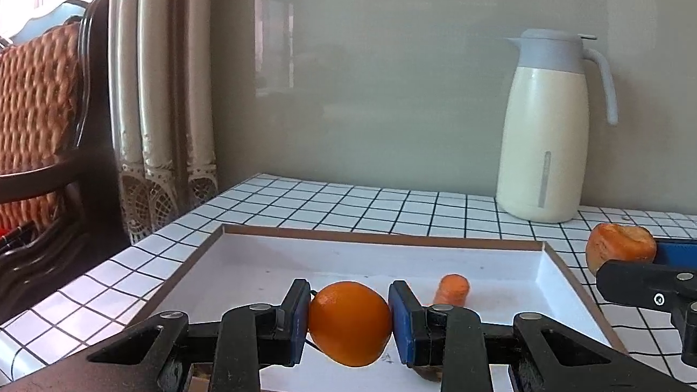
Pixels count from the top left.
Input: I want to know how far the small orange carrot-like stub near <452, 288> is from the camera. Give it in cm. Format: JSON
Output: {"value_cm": 33.1}
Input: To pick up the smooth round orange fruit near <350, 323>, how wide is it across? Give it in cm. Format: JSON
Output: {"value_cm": 3.0}
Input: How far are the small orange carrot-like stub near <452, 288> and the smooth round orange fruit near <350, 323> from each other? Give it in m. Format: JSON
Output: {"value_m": 0.221}
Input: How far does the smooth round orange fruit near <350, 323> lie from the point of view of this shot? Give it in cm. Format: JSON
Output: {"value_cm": 13.1}
